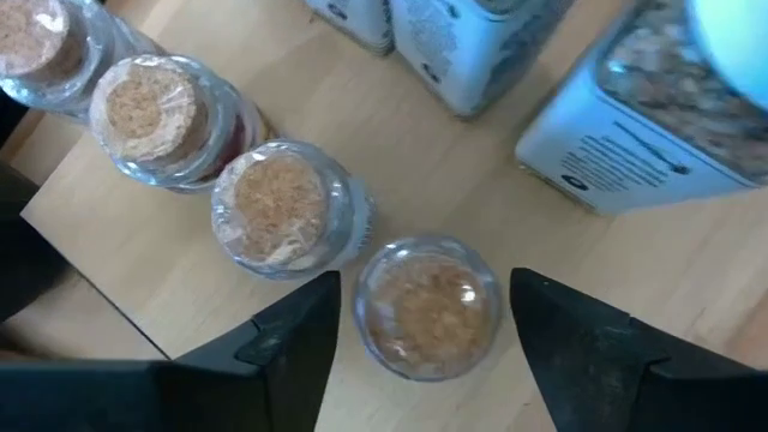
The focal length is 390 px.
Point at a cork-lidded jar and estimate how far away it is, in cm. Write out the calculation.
Pixel: (174, 121)
Opposite edges: (127, 174), (213, 72)
Apparent size = √((213 − 127)² + (174 − 72)²) = 133 px
Real size ≈ 3.8 cm
Distance = focal length × real size / apparent size = 390 × 3.8 / 133 = 11.1 cm
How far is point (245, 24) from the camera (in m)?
0.168
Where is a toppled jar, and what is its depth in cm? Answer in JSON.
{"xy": [292, 208], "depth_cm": 9.8}
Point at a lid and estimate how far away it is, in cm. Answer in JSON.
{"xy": [729, 22], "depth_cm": 5.6}
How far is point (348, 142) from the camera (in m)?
0.160
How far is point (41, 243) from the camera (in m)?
0.190
